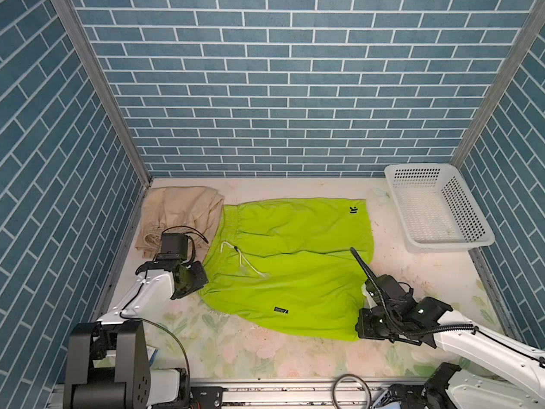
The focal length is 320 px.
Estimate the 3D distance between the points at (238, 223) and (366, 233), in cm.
43.5
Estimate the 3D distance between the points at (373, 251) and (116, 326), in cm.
77.7
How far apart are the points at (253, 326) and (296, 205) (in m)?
0.45
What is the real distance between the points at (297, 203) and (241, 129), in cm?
33.1
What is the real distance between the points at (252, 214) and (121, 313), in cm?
65.3
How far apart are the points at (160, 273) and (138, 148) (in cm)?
72.8
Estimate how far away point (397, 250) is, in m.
1.05
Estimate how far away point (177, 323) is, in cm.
88.5
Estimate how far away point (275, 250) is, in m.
1.03
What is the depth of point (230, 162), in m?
1.23
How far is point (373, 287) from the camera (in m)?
0.66
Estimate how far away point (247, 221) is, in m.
1.10
